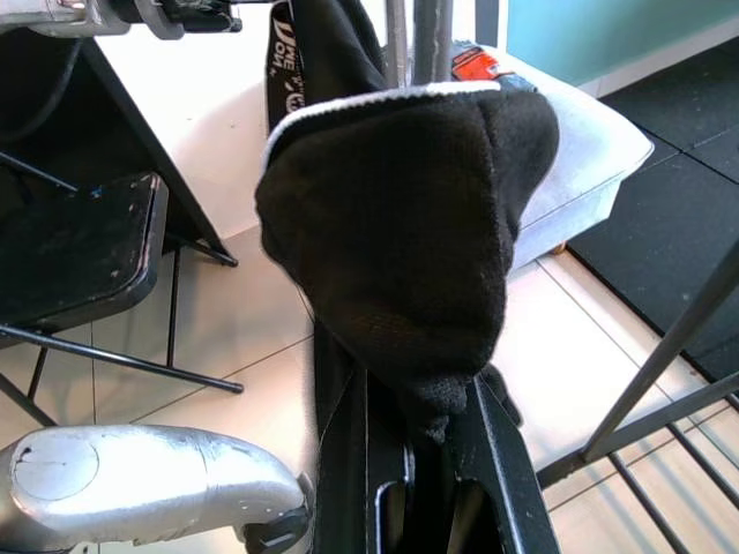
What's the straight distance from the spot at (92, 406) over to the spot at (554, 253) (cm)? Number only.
119.3
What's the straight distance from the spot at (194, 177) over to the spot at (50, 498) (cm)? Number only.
91.5
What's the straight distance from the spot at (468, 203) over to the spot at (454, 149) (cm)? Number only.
0.7
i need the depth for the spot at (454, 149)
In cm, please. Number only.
6.1
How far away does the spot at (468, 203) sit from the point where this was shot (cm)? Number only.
6.2
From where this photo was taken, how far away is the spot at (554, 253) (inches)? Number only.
44.1
